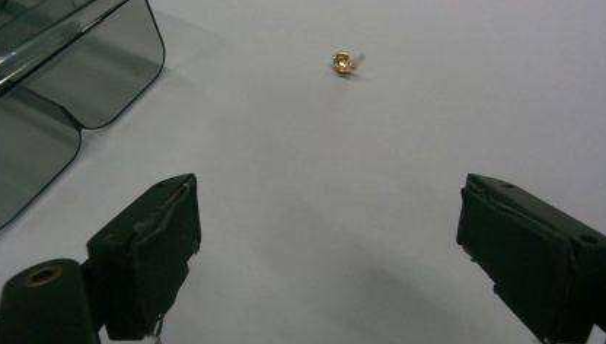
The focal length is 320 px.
The direct distance between the spot at pixel (x=28, y=152) and the tiny gold earring located at (x=343, y=63) works out to 15 centimetres.
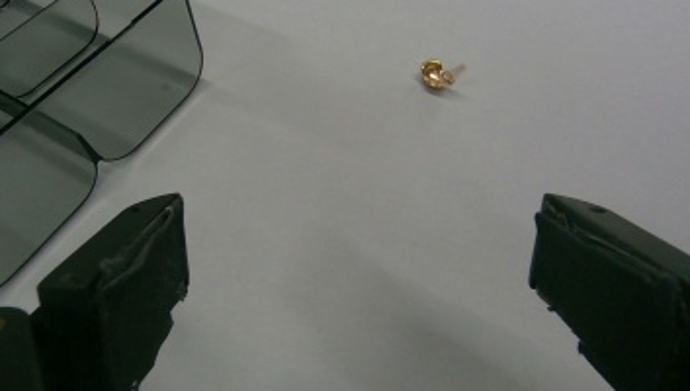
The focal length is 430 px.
The direct distance between the spot at pixel (x=55, y=75) and the gold earring located at (x=436, y=73) works out to 16 centimetres.
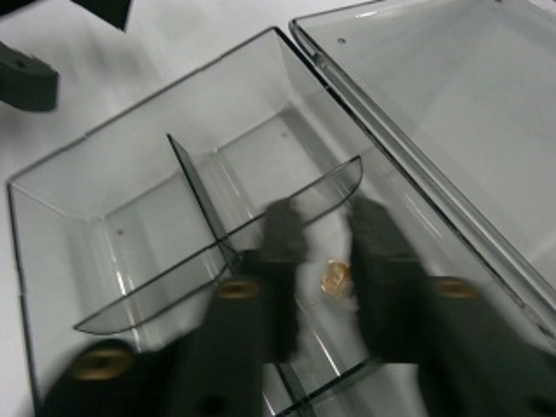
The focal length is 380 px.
The direct distance between the spot at pixel (x=273, y=110) and the open lid located at (x=487, y=113) works out to 9 centimetres.
